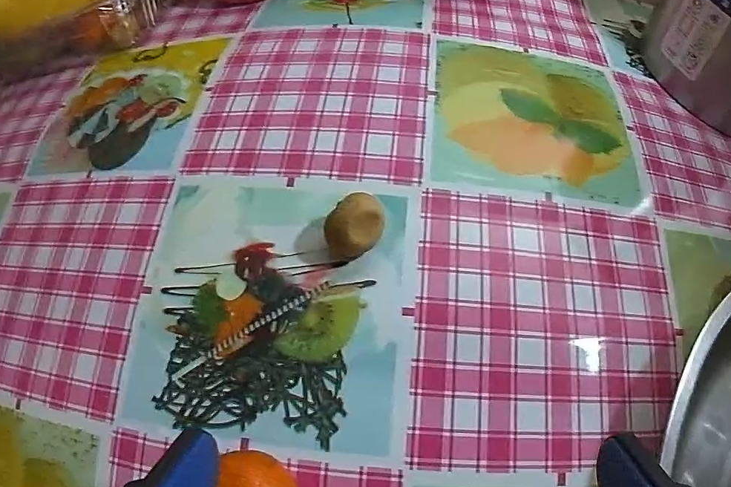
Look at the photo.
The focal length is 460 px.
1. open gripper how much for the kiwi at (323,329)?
Approximately 1 in.
